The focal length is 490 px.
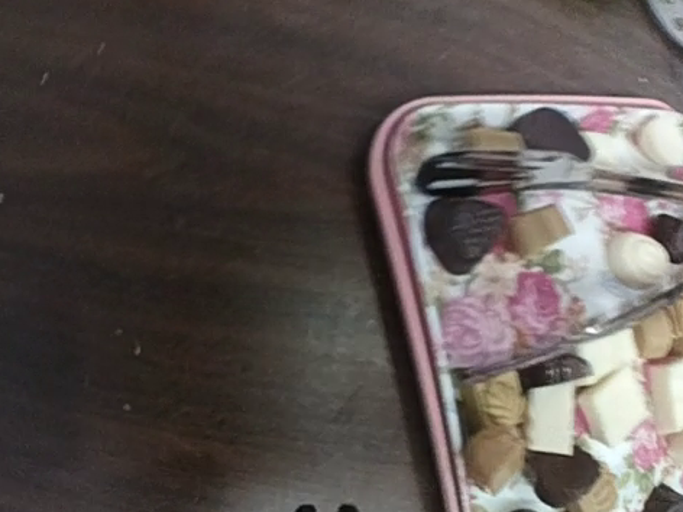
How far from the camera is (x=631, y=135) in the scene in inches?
9.00

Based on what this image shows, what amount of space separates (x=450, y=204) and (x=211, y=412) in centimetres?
11.5

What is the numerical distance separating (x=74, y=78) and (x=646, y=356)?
0.272 meters

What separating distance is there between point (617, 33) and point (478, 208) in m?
0.198

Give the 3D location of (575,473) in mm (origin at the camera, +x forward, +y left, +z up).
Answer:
(165, -94, -85)

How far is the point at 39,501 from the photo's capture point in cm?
13.4

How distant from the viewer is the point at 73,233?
0.512ft

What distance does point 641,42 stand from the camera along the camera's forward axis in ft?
0.882

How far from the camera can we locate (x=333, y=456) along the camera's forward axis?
0.166 meters

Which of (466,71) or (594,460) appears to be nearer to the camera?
(594,460)

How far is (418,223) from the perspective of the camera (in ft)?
0.600

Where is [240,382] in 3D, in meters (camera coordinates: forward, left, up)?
(0.162, 0.035, -0.044)

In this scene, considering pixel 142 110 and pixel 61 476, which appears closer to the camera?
pixel 61 476

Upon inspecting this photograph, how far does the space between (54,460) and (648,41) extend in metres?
0.406

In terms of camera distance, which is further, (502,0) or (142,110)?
(502,0)

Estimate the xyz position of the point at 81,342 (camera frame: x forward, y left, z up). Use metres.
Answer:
(0.150, 0.090, -0.029)

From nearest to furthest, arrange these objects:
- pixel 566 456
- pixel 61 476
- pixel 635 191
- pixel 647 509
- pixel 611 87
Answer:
pixel 61 476 < pixel 566 456 < pixel 647 509 < pixel 635 191 < pixel 611 87

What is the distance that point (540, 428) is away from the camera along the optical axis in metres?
0.165

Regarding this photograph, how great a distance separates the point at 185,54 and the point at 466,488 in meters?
0.200

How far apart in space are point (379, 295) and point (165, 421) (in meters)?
0.090

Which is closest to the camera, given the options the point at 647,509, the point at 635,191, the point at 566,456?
the point at 566,456

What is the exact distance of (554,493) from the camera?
0.537 ft

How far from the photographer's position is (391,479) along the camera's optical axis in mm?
169
